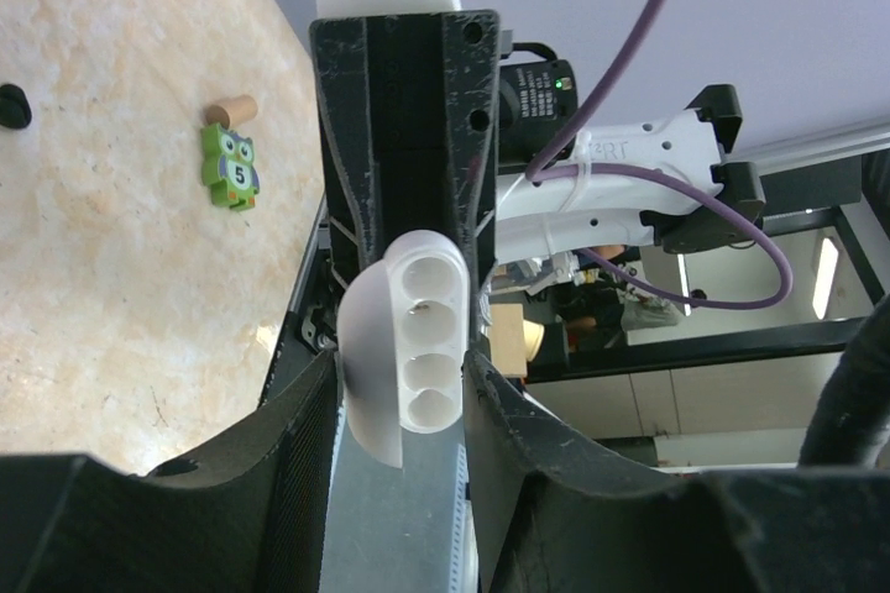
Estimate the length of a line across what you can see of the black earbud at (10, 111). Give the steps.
Real size ≈ 2.5 cm
Edge pixels: (3, 126), (22, 89)
Apparent size = √((22 - 3)² + (126 - 89)²) = 42 px
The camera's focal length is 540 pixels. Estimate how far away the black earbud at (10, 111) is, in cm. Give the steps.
Distance from the camera = focal length · real size / apparent size = 540 · 2.5 / 42 = 32.1 cm
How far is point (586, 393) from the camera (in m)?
4.312
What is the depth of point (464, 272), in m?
0.144
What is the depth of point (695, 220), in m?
0.410
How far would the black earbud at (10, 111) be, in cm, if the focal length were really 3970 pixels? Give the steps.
Distance from the camera = focal length · real size / apparent size = 3970 · 2.5 / 42 = 236.3 cm
